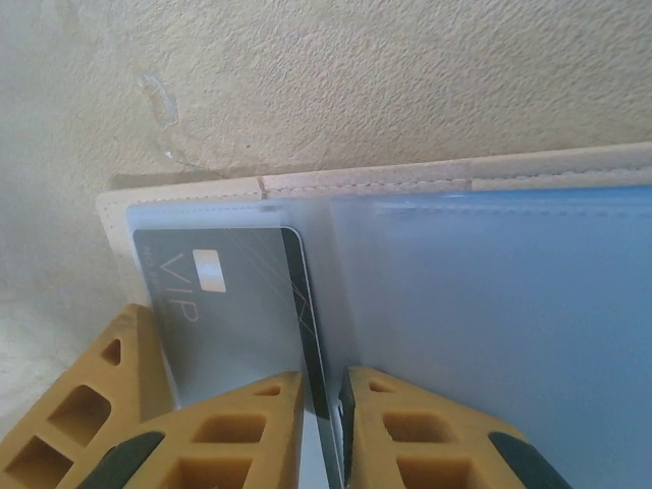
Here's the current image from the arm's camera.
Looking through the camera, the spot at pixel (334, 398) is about 9.5cm away.
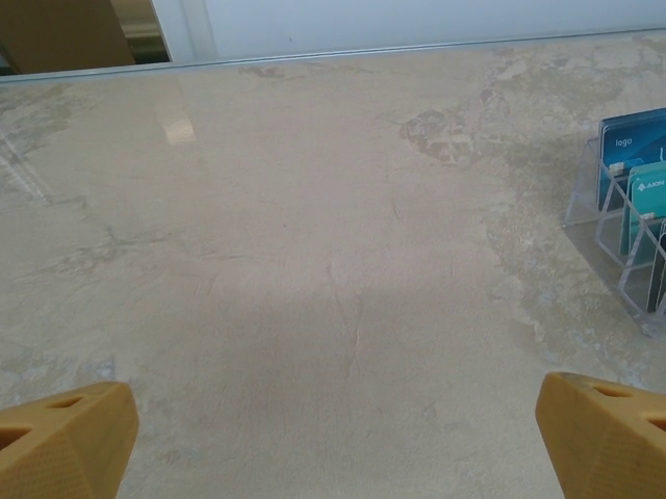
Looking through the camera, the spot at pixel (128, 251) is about 30.6cm away.
